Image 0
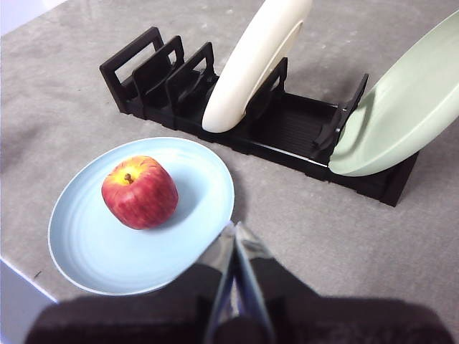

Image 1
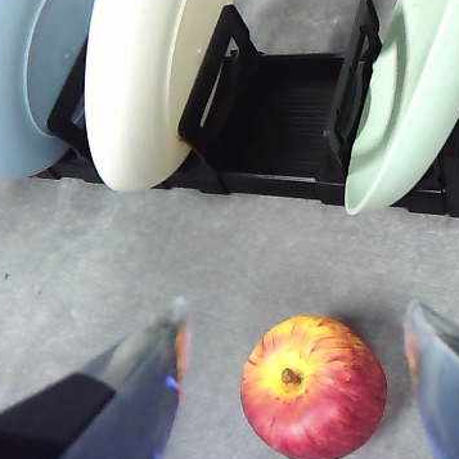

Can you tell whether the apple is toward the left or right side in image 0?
Left.

